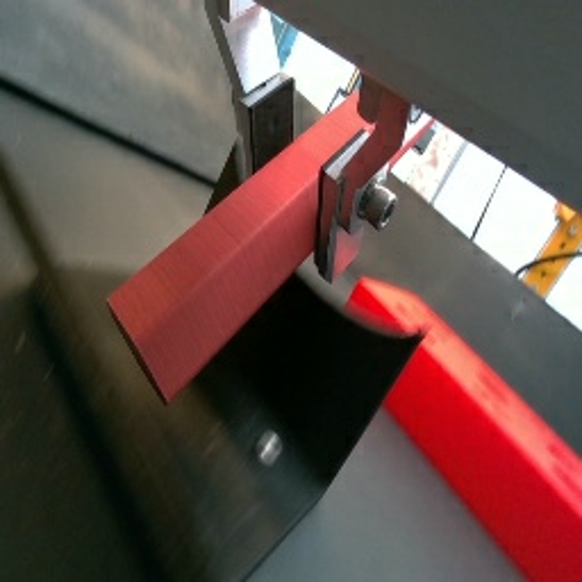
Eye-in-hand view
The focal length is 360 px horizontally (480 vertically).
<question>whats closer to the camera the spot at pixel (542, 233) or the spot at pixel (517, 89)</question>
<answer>The spot at pixel (517, 89)</answer>
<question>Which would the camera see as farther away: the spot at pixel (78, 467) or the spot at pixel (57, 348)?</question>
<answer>The spot at pixel (57, 348)</answer>
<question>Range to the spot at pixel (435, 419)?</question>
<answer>26.6 centimeters</answer>
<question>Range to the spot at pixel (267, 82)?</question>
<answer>13.1 centimeters</answer>
